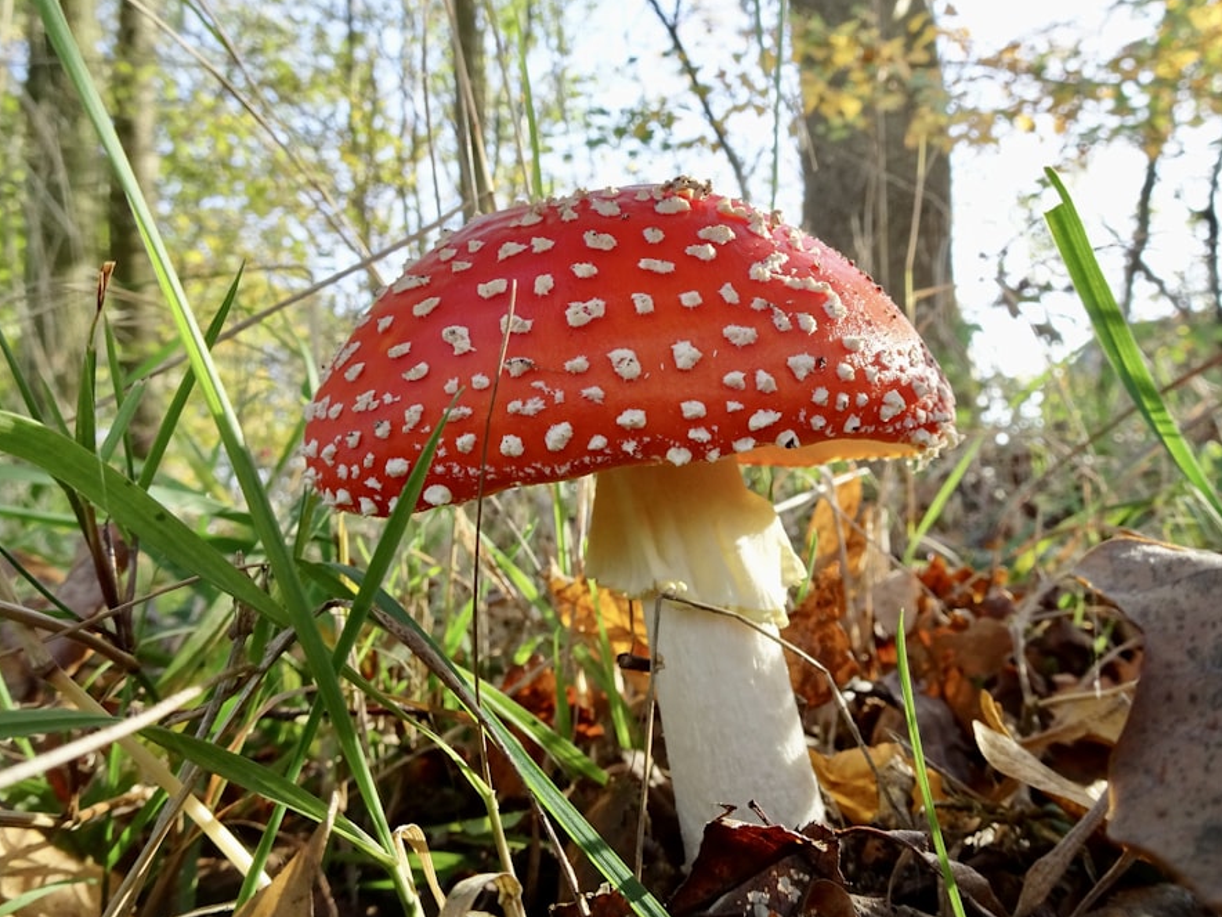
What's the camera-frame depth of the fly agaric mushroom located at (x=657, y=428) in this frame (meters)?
0.165 meters
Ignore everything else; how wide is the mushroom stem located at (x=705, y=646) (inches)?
1.1 inches
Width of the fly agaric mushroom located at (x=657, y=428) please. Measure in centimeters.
11.7 centimeters
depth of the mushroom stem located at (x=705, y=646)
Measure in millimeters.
210 millimeters
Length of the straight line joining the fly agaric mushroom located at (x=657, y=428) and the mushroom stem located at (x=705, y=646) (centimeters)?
6.4 centimeters
